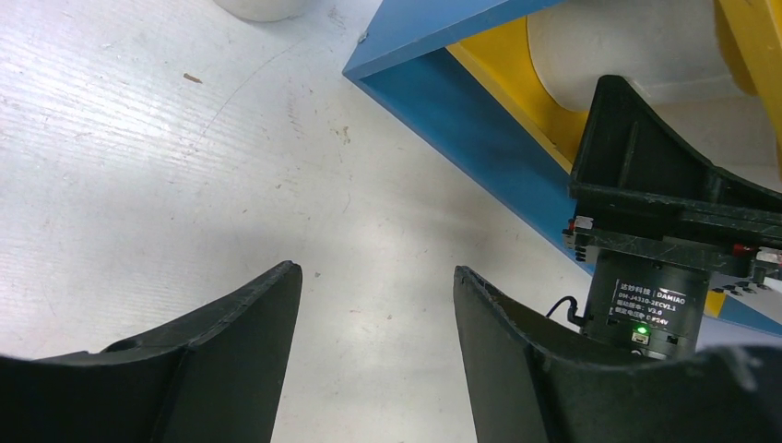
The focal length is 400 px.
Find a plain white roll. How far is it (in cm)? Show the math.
Location: (645, 41)
Opposite edges: (532, 59), (717, 42)
Size in the image = √((717 − 532)² + (59 − 42)²) = 186 px
Actual size ≈ 10.1 cm
Depth = focal length × actual size ÷ size in the image = 400 × 10.1 ÷ 186 = 21.7 cm
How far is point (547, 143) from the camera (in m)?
0.290
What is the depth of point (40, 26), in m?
0.245
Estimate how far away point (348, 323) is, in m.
0.385
